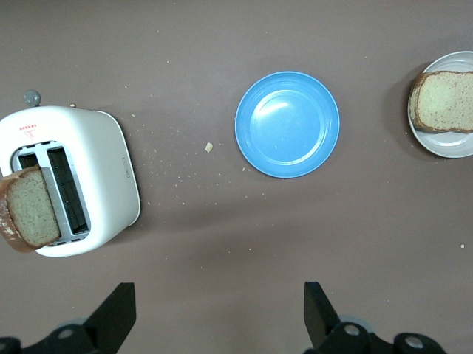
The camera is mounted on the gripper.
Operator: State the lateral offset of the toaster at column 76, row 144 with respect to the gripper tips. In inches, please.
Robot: Left by 8.6 in
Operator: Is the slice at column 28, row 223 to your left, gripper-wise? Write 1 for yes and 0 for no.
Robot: 1
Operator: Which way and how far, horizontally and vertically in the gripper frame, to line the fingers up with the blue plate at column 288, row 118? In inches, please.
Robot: Right by 4.1 in, up by 5.8 in
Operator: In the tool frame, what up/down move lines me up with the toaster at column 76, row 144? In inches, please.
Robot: Up by 3.6 in
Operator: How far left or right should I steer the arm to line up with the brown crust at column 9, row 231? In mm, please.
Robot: Left by 268 mm
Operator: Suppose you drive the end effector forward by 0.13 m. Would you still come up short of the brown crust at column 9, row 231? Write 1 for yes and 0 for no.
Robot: 1
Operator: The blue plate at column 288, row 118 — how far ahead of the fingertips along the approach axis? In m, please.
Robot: About 0.402 m
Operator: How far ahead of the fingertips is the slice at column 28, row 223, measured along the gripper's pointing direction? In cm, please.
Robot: About 20.2 cm
